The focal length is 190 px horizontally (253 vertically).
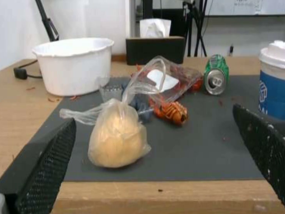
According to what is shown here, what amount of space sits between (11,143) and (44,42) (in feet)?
1.931

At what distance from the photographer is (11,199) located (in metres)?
0.066

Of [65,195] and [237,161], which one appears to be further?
[237,161]

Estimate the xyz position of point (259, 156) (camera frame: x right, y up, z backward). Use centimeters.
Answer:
(6.0, -1.9, -9.9)

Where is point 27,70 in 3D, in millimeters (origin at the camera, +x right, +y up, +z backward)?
(-436, 102, -696)

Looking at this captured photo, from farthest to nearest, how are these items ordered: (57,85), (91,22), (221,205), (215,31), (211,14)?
(215,31) → (211,14) → (91,22) → (57,85) → (221,205)

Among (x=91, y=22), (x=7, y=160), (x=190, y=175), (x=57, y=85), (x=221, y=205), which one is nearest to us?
(x=221, y=205)

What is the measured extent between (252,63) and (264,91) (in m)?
0.529

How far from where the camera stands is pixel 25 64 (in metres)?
0.758

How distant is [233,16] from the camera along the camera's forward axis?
2464 millimetres

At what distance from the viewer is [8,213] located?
0.066 meters

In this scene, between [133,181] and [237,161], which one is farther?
[237,161]

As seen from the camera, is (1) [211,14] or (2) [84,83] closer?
(2) [84,83]

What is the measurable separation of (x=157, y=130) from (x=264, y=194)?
0.185 m

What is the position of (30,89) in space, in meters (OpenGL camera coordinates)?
(-0.337, 0.040, -0.554)

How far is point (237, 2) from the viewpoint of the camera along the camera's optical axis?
2.400 m

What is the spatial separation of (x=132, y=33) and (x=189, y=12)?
1.504 metres

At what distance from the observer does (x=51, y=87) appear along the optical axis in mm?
497

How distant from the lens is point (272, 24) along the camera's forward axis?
2.712m

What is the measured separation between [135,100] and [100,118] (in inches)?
6.16

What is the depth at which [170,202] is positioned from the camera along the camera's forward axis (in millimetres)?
243

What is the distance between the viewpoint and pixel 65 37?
2.701 feet

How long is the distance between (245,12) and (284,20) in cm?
73.3
